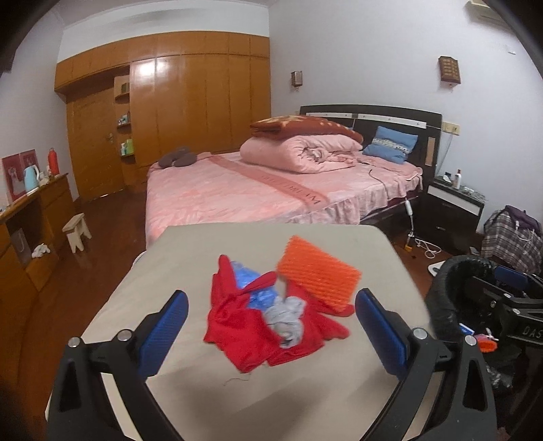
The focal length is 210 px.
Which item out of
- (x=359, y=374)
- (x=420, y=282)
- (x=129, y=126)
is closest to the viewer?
(x=359, y=374)

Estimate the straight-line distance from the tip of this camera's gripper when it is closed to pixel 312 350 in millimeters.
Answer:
152

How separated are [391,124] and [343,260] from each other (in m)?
1.869

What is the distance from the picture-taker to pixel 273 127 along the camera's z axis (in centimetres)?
110.3

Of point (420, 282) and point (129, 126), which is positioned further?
point (129, 126)

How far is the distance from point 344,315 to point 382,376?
0.358 feet

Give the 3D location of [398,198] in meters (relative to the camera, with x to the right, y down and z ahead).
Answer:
(0.874, -0.220, 1.224)

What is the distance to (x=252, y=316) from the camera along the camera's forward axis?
249 mm

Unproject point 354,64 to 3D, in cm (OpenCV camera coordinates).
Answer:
(92.7, -185.1, 161.7)

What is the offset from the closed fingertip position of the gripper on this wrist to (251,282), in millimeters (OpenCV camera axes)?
(-27, 34, 139)

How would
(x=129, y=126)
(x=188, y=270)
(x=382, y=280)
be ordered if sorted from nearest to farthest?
(x=382, y=280) → (x=188, y=270) → (x=129, y=126)

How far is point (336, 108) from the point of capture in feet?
6.734

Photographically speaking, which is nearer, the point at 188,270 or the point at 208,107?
the point at 188,270

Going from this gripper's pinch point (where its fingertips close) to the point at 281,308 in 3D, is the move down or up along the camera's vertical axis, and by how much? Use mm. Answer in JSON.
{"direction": "down", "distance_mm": 58}

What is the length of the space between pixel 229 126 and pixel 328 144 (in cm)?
234.4

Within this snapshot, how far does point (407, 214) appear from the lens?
1285 millimetres

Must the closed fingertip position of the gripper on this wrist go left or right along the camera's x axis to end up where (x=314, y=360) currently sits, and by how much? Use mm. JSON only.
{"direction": "right", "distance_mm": 53}

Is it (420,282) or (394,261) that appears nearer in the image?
(394,261)

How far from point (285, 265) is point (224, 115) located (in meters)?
3.222

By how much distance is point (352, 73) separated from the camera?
1699 millimetres

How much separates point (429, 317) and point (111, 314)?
0.523 metres

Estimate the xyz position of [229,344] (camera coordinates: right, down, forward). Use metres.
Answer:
(-0.052, 0.139, 0.224)

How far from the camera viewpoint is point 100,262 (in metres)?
1.210

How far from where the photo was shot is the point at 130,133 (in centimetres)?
234.4

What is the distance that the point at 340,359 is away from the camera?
0.685 feet

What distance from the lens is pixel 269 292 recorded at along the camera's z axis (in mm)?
277

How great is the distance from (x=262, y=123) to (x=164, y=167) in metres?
0.967
